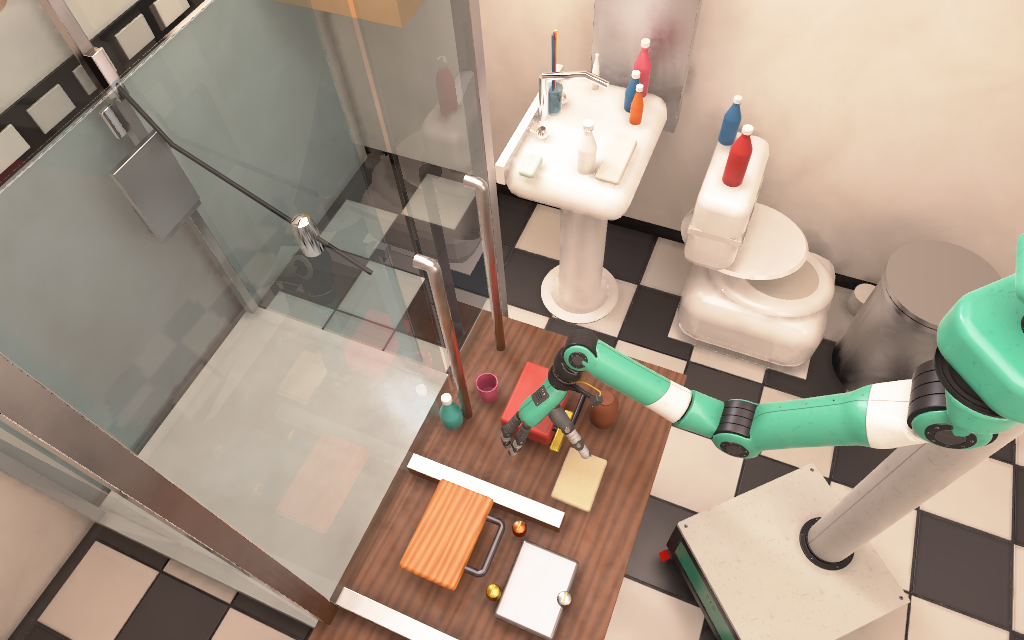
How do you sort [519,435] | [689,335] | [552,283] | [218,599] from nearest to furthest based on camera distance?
1. [519,435]
2. [218,599]
3. [689,335]
4. [552,283]

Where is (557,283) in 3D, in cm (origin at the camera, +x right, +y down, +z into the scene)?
(19.7, -15.8, 291.8)

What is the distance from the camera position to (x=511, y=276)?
119.18 inches

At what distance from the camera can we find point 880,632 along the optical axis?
2.165 meters

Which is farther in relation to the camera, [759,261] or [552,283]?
[552,283]

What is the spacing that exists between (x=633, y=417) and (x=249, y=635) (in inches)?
59.98

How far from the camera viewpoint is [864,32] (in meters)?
2.046

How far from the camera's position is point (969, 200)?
7.719 ft

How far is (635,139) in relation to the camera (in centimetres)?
216.9

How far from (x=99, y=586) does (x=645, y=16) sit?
2675 mm

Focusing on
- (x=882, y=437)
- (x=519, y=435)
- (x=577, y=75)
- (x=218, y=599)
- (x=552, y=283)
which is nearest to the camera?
(x=882, y=437)

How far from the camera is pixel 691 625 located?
2203 mm

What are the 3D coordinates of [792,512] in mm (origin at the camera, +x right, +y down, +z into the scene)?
(871, 598, 2092)

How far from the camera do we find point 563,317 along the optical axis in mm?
2881

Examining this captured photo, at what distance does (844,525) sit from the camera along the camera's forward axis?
70.51 inches

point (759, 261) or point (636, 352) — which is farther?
point (636, 352)

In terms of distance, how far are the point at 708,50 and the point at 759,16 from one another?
201 mm

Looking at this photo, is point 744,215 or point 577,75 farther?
point 744,215

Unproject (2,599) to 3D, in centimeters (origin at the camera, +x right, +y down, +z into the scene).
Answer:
(-167.6, 92.0, 221.7)

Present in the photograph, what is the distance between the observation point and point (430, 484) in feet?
5.462

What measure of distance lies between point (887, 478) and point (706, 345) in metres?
1.253

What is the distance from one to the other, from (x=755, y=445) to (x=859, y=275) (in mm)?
1827

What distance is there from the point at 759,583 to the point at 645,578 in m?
0.425
